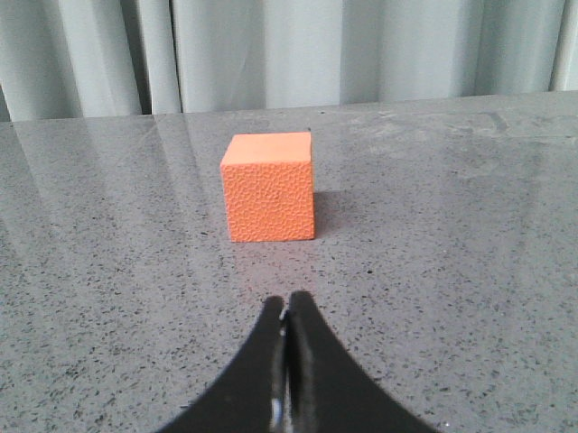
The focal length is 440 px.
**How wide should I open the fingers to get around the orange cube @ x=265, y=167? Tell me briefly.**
Edge to edge, the orange cube @ x=265, y=167 spans 2.3 in.

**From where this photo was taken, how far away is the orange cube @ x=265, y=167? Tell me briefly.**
The depth of the orange cube @ x=265, y=167 is 11.4 in.

